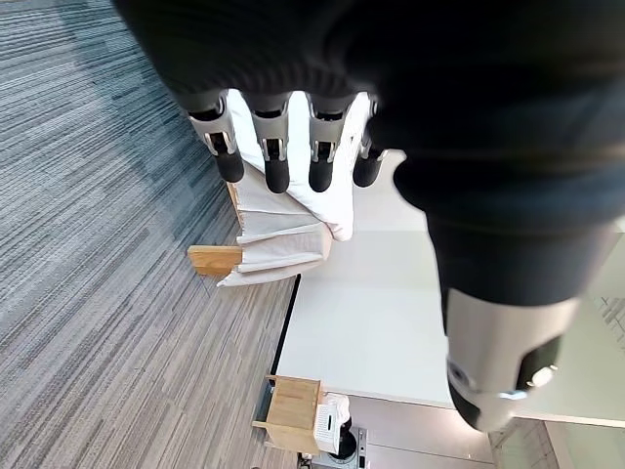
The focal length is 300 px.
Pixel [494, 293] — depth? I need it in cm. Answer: 6.4 cm
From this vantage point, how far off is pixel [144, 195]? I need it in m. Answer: 0.898 m
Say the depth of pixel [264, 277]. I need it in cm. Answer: 108.3 cm
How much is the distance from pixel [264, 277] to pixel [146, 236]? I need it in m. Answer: 0.385 m
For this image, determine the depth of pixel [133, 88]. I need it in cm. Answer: 85.4 cm
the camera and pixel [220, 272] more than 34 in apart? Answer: Yes
